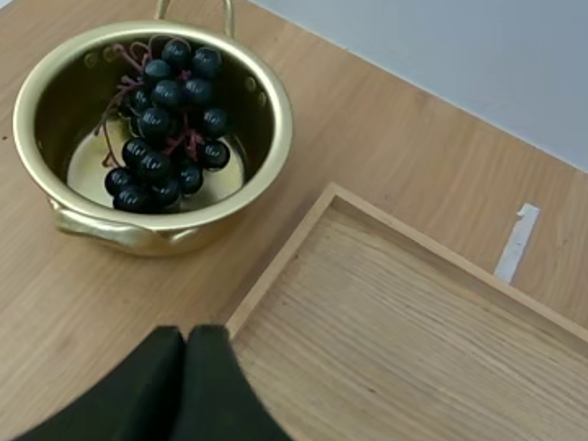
Input: The pot at 71,110 is how far from the camera in millimeters?
Output: about 413 mm
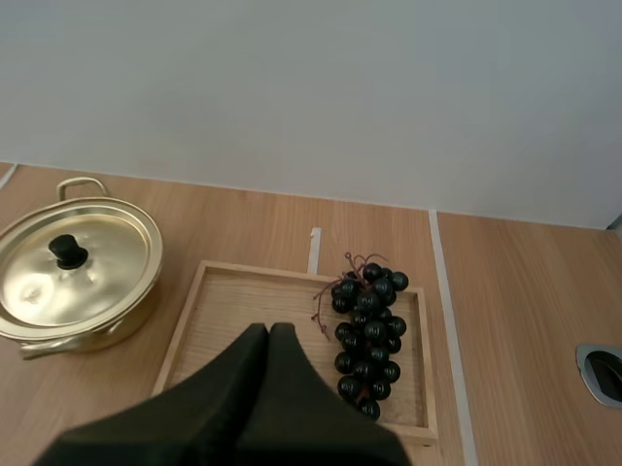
Input: The tray at 243,316 is how far from the camera in millimeters?
Output: about 413 mm
